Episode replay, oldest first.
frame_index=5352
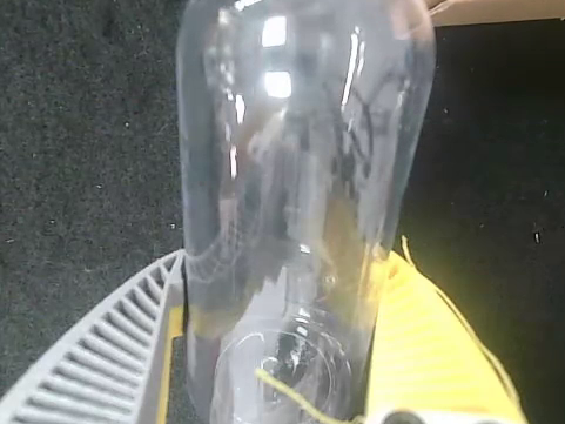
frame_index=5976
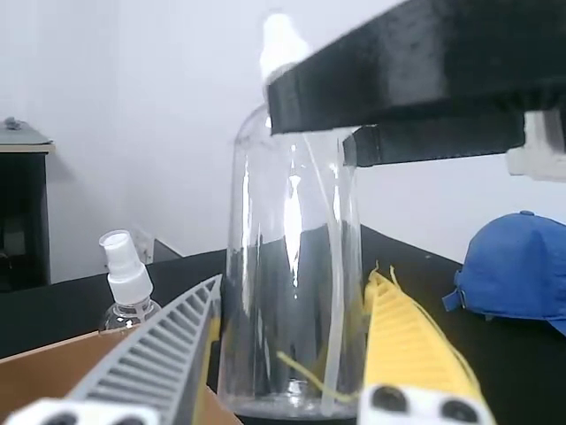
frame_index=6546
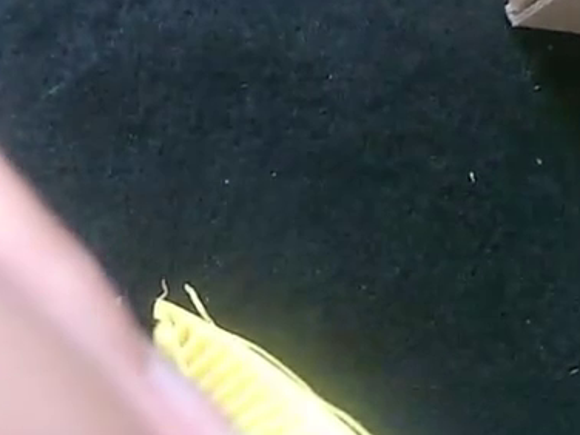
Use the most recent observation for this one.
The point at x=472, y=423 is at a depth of 14.5 centimeters.
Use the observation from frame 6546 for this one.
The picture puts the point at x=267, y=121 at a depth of 14.6 centimeters.
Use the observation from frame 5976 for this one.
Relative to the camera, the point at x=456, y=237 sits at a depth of 72.7 centimeters.
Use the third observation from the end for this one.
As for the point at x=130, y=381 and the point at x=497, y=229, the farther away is the point at x=497, y=229.
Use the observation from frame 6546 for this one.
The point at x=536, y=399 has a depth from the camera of 14.7 centimeters.
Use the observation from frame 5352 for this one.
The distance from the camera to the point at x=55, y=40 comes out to 19.1 centimeters.
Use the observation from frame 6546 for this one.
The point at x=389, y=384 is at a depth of 14.4 centimeters.
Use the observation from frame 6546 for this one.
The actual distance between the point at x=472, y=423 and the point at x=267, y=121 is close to 7.4 centimeters.
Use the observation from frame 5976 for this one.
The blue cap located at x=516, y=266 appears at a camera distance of 46.8 centimeters.
